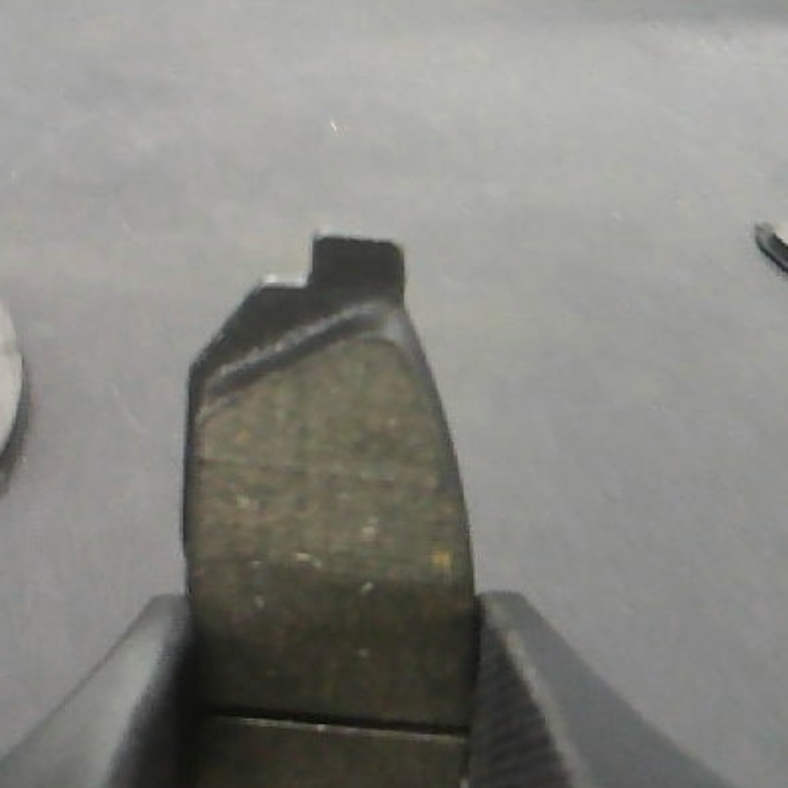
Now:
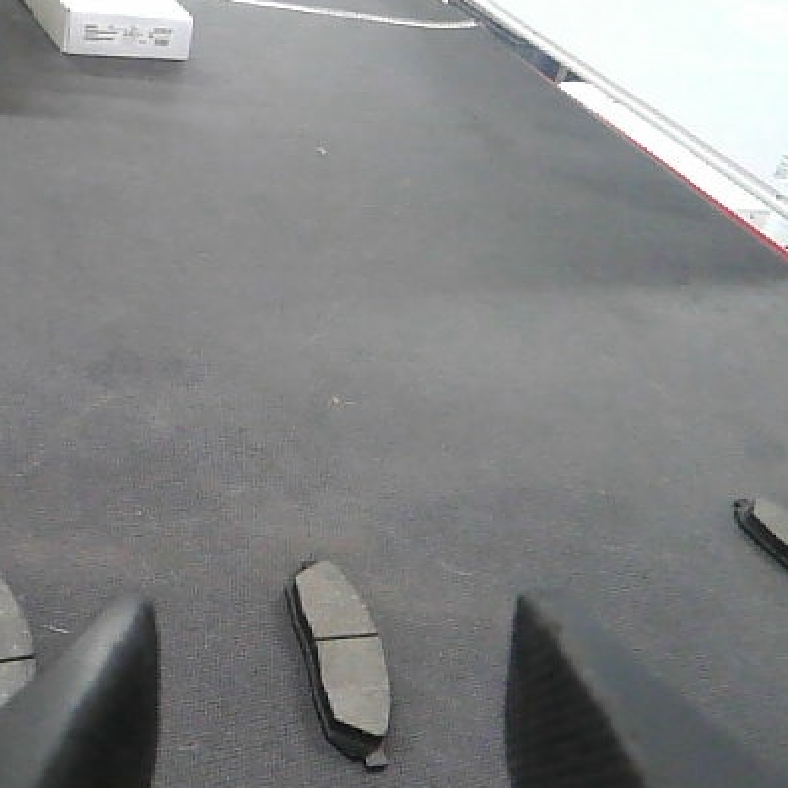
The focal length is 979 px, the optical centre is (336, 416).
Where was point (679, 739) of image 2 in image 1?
on the gripper
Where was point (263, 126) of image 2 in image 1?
out of view
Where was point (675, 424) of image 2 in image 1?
[696, 154]
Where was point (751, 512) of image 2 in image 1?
[773, 234]
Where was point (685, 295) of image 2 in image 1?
[713, 31]
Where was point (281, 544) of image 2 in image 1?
[273, 258]
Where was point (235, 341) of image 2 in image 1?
[225, 67]
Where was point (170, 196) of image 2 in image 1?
out of view
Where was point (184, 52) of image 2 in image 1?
out of view
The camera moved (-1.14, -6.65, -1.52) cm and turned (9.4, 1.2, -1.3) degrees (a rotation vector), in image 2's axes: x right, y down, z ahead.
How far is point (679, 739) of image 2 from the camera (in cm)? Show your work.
In image 1: it moves with the camera, so can't triangulate
Depth by eye ≈ 8.9 cm
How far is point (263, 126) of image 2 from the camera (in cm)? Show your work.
In image 1: out of view, so can't triangulate
Depth by eye ≈ 99.4 cm
